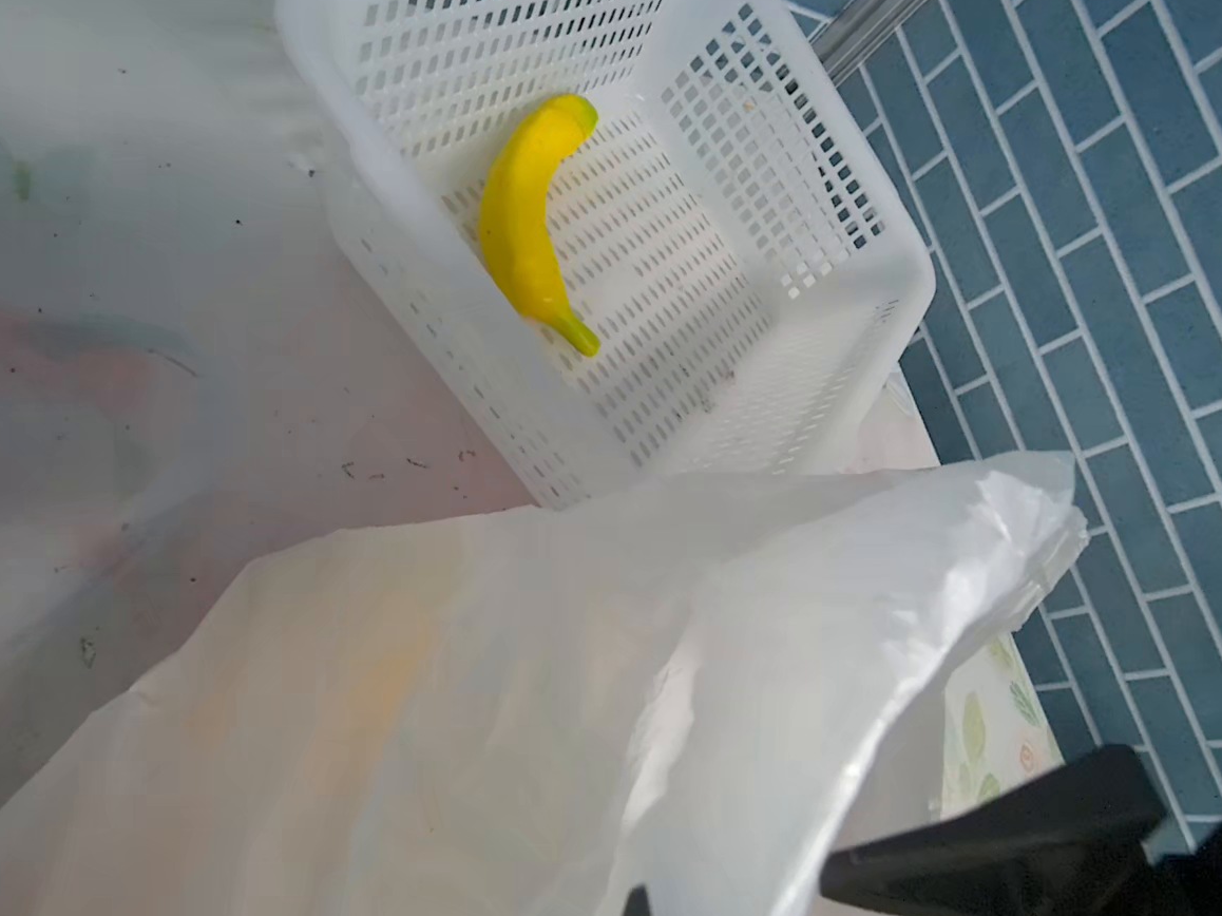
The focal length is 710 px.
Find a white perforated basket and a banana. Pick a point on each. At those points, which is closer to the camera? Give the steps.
White perforated basket: at (746, 270), depth ≈ 52.3 cm
Banana: at (521, 261), depth ≈ 35.6 cm
Compare the depths: 35.6 < 52.3
Answer: banana
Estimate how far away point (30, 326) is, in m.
0.252
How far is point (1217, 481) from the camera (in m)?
0.553
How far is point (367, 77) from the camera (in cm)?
29.0
